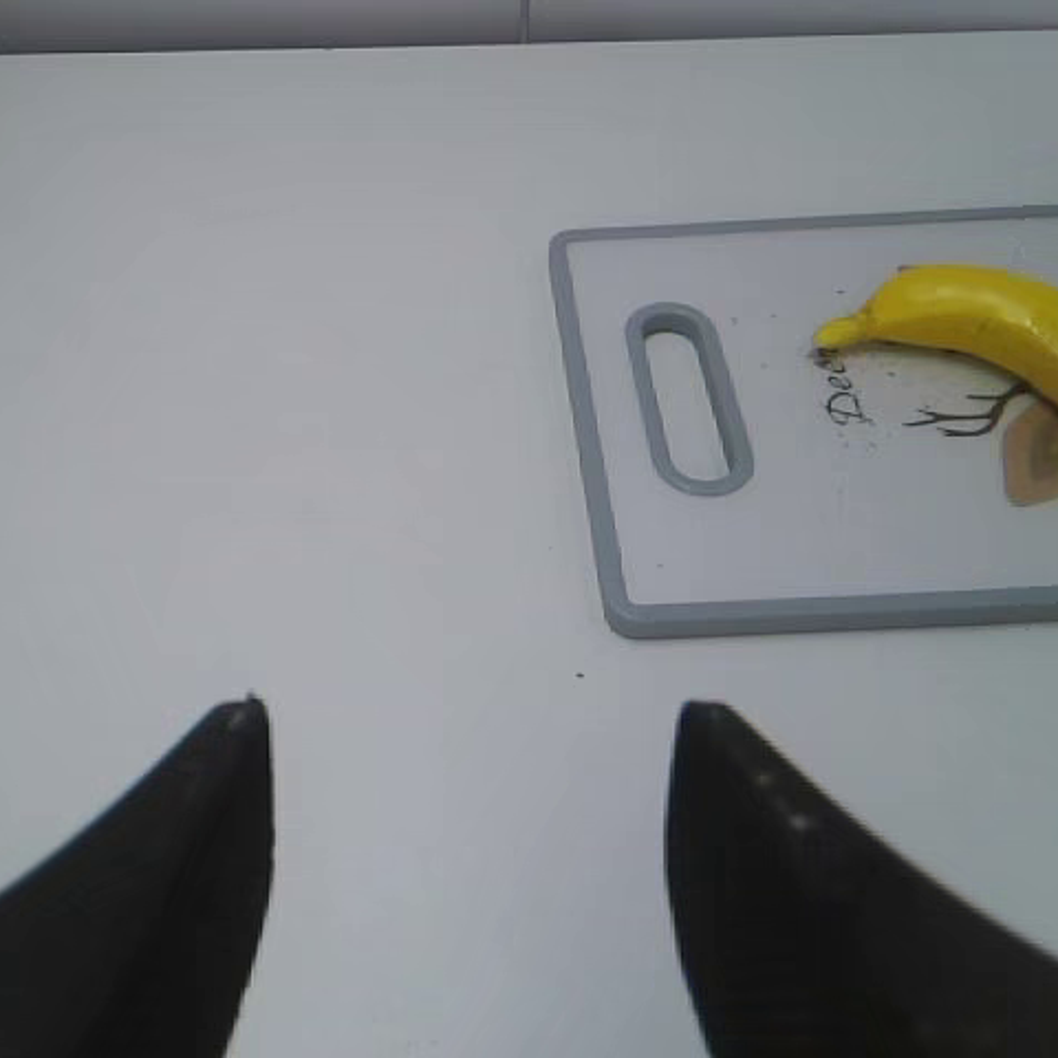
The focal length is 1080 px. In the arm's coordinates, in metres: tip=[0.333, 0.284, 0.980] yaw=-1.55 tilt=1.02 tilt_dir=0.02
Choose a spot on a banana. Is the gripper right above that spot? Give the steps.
Banana: at (1012, 320)
Going straight down, the gripper lands: below the picture
Error right in the picture ≈ 0.222 m
Error up in the picture ≈ 0.278 m
Picture right, in the arm's axes = (cos(yaw), sin(yaw)) = (cos(-1.55), sin(-1.55)) = (0.021, -1.000)
Picture up, in the arm's axes = (-sin(yaw), cos(yaw)) = (1.000, 0.021)
Move = error right × picture right + error up × picture up = 0.222 × (0.021, -1.000) + 0.278 × (1.000, 0.021) = (0.283, -0.216) m
Goal = tip + move = (0.333, 0.284) + (0.283, -0.216) = (0.616, 0.068) m
Length of the move = √(0.283² + (-0.216)²) = 0.356 m
Lined up (within 0.02 m)? 0.356 ≥ 0.02, so no
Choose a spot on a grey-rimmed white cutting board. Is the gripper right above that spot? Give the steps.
Grey-rimmed white cutting board: at (871, 519)
Going straight down, the gripper lands: below the picture
Error right in the picture ≈ 0.156 m
Error up in the picture ≈ 0.201 m
Picture right, in the arm's axes = (cos(yaw), sin(yaw)) = (cos(-1.55), sin(-1.55)) = (0.021, -1.000)
Picture up, in the arm's axes = (-sin(yaw), cos(yaw)) = (1.000, 0.021)
Move = error right × picture right + error up × picture up = 0.156 × (0.021, -1.000) + 0.201 × (1.000, 0.021) = (0.204, -0.152) m
Goal = tip + move = (0.333, 0.284) + (0.204, -0.152) = (0.537, 0.132) m
Length of the move = √(0.204² + (-0.152)²) = 0.254 m
Lined up (within 0.02 m)? 0.254 ≥ 0.02, so no
